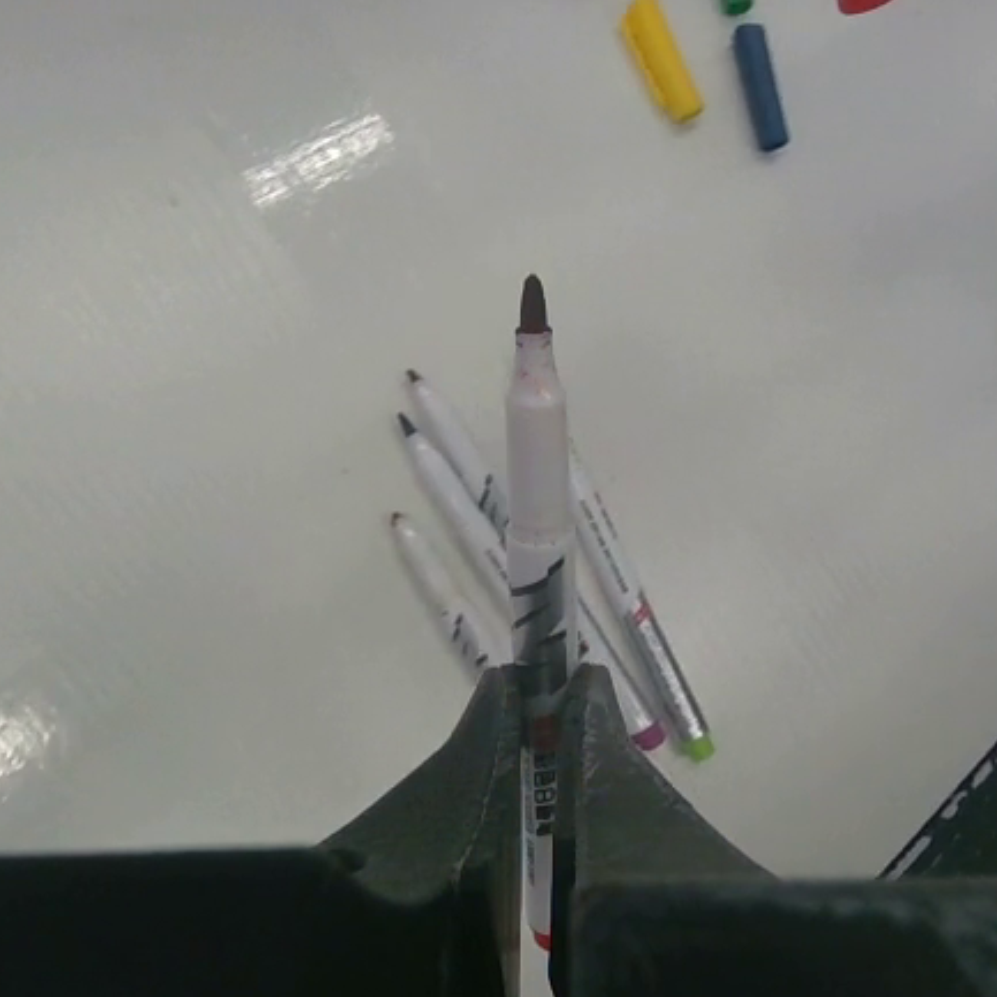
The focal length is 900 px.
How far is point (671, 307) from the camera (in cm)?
29.5
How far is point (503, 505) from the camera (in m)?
0.258
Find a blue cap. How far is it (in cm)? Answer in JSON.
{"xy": [751, 44], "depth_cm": 30.8}
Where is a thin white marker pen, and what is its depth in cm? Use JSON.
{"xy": [480, 643], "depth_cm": 25.2}
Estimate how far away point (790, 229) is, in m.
0.319
